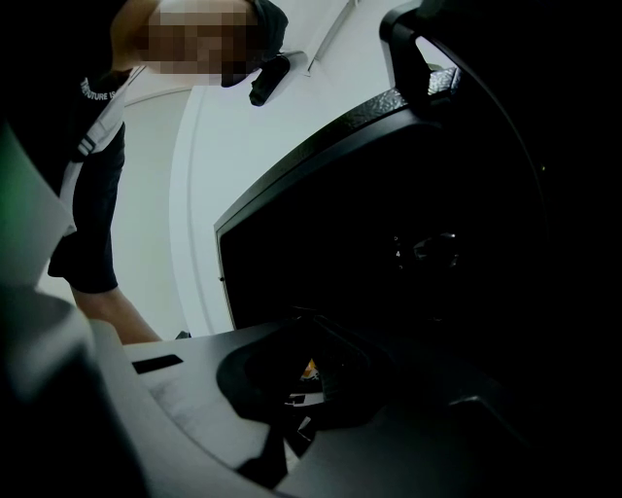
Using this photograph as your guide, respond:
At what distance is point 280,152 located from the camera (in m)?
0.776

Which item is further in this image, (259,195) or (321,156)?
(259,195)

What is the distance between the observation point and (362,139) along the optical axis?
0.075m

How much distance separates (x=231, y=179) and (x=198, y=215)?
9.60 inches

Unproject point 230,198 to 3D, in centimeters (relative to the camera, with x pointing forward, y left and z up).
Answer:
(64.9, 40.2, 23.5)

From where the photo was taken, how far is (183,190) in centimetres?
55.0

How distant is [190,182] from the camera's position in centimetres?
56.7

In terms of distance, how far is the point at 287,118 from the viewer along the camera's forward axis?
822 mm

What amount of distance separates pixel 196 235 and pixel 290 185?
2.230 feet

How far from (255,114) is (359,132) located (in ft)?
3.653

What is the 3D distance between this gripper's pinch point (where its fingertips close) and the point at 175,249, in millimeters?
737

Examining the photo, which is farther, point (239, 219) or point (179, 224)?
point (179, 224)

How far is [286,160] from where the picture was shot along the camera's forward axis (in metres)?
0.115

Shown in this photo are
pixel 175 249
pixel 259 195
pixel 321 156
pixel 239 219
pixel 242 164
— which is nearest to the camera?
pixel 321 156

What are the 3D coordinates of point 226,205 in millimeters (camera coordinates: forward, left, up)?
(638, 415, 198)

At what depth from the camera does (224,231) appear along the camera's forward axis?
22.4 centimetres

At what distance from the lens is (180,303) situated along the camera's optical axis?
1.645 ft

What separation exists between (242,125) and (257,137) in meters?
0.134

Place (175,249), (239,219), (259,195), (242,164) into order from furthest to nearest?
(242,164) > (175,249) > (239,219) > (259,195)

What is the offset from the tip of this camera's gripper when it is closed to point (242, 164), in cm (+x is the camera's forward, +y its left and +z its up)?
(57.8, 36.9, 49.2)

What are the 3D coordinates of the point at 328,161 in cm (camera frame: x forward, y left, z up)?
(9.2, -1.1, 5.8)

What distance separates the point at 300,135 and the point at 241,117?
40.7 cm

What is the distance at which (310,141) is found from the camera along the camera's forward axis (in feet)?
0.318

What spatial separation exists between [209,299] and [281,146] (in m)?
0.916
